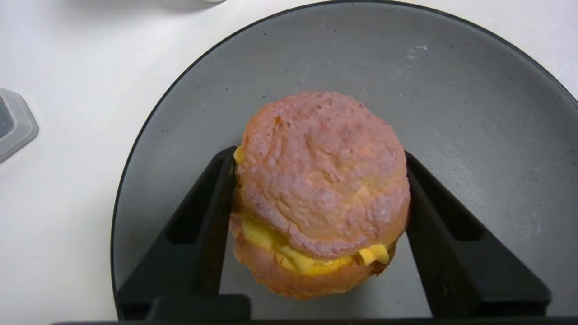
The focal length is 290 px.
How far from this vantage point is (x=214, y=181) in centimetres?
10.6

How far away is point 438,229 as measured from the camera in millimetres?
85

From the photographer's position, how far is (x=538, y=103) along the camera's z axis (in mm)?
130

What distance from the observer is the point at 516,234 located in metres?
0.13

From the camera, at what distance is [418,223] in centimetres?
9.8

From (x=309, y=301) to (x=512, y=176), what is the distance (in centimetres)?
11.4

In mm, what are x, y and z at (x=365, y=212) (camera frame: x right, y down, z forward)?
(25, 16, 91)

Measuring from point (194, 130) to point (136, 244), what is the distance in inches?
2.61

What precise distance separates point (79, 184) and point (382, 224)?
0.604ft

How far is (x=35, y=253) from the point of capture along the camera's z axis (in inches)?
7.01

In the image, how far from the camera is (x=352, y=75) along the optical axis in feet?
0.52

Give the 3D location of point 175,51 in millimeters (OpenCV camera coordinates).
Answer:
(-71, -70, 187)

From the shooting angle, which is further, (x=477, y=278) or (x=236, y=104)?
(x=236, y=104)

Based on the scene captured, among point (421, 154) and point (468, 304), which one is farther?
point (421, 154)

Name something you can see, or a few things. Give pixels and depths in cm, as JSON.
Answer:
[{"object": "plate", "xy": [451, 68], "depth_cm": 14.4}, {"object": "bun", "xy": [316, 190], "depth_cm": 9.0}]

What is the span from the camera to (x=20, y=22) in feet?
0.69

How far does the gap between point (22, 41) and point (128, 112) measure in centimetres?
10.6

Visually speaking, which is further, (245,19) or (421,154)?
(245,19)
